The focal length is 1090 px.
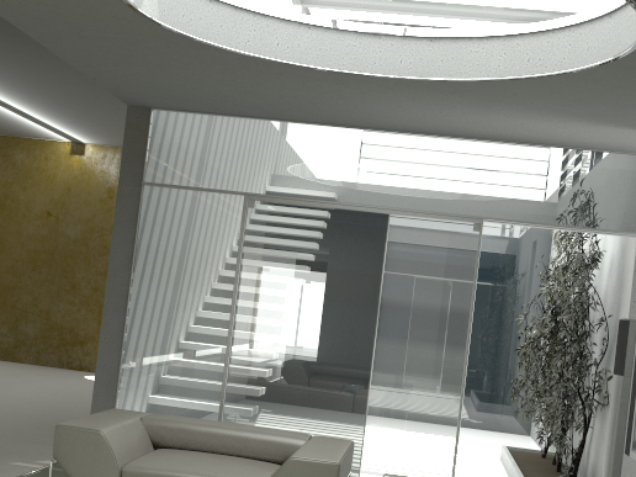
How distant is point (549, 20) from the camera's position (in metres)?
5.89

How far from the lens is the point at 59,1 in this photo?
5525mm

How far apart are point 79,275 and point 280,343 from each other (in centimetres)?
824

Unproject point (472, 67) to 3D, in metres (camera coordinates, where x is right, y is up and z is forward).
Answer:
(0.87, 0.96, 6.23)

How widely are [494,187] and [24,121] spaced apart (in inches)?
322

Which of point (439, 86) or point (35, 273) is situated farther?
point (35, 273)

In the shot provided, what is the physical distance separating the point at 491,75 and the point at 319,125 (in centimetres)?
234

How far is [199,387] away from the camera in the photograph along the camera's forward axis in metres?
8.24

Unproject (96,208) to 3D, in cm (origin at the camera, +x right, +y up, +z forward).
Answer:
(-321, 43, 1580)

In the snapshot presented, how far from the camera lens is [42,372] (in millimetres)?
14649

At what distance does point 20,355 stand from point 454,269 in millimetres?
9483

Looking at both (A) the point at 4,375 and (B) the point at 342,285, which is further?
(A) the point at 4,375

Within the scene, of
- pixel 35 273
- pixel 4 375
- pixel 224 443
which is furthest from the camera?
pixel 35 273

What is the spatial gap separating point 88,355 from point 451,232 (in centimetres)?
888

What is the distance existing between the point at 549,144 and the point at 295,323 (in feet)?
7.49

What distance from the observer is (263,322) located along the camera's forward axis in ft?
26.9

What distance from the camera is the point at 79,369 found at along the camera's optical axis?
15654mm

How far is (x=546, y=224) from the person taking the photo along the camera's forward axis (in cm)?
801

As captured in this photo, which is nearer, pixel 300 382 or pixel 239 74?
pixel 239 74

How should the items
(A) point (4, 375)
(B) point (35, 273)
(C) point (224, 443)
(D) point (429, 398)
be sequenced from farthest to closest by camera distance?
(B) point (35, 273), (A) point (4, 375), (D) point (429, 398), (C) point (224, 443)

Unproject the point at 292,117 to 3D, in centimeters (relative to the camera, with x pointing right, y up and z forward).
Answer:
(-19, 90, 818)

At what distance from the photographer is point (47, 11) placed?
18.9 ft

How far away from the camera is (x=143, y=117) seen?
844 centimetres
